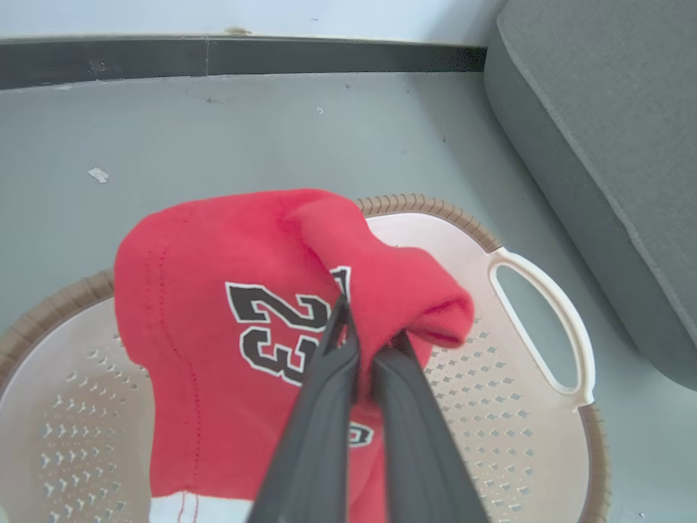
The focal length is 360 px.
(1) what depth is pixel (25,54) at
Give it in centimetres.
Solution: ~30.7 cm.
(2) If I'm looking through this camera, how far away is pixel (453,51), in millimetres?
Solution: ~519 mm.
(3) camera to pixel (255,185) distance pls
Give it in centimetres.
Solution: ~38.1 cm.
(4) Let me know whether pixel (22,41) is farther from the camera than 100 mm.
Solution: Yes.
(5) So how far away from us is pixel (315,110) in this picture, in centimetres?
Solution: ~44.9 cm.
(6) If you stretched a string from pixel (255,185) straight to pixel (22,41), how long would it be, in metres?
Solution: ~0.228 m.
